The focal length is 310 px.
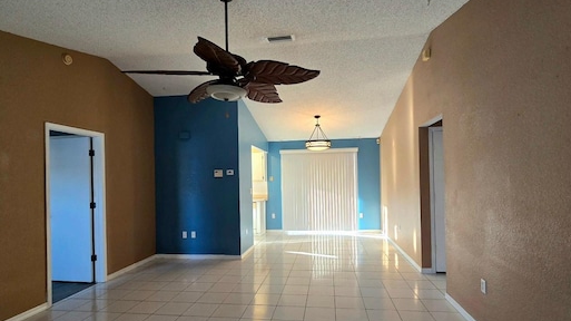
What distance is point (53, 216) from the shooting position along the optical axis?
13.9 feet

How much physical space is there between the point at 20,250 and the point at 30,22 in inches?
84.8

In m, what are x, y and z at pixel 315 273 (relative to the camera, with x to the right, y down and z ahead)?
(0.43, 1.58, 4.23)

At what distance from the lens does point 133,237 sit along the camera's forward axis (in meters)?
4.73

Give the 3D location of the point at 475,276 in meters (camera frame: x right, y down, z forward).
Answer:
(1.66, 1.01, 2.58)

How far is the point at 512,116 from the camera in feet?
6.80

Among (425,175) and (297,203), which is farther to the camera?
(297,203)

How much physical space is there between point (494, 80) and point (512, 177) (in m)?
0.74

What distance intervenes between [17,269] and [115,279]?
139cm

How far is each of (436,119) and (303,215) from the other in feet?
16.3

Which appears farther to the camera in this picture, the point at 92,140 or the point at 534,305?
the point at 92,140

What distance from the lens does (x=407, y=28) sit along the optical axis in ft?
10.7

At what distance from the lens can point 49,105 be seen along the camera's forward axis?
3.43 metres

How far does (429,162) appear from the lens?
4022 millimetres

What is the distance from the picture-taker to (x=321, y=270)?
4386 millimetres

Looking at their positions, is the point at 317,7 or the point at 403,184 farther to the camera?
the point at 403,184

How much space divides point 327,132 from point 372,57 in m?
3.40

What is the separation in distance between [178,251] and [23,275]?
93.7 inches

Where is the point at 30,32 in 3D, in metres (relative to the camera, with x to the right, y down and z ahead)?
(-2.49, -1.24, 3.11)

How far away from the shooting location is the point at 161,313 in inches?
120

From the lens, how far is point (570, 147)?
1597mm

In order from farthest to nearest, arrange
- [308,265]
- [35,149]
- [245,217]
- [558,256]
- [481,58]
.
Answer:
[245,217], [308,265], [35,149], [481,58], [558,256]

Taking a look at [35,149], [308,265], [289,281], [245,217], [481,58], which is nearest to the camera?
[481,58]
